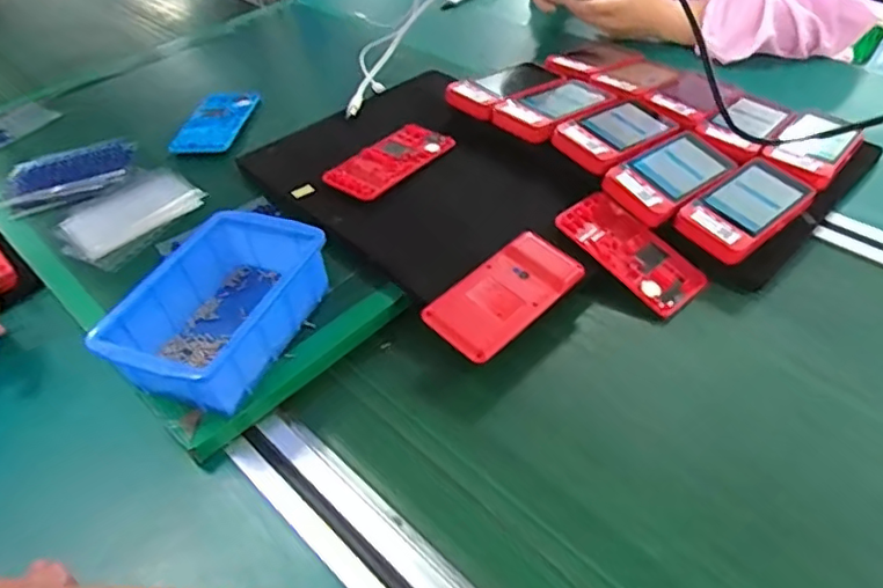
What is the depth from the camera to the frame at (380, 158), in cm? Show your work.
Edges: (339, 192), (438, 132)
Real span across the line of sight ≈ 10.7 cm
Span in pixels = √((438 - 339)² + (192 - 132)²) = 116 px
Focal length ≈ 660 px
Distance = focal length × real span / span in pixels = 660 × 10.7 / 116 = 60.9 cm
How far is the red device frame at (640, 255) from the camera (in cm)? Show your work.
Edges: (575, 204), (688, 302)
Real span across the line of sight ≈ 12.1 cm
Span in pixels = √((688 - 575)² + (302 - 204)²) = 150 px
Distance = focal length × real span / span in pixels = 660 × 12.1 / 150 = 53.2 cm
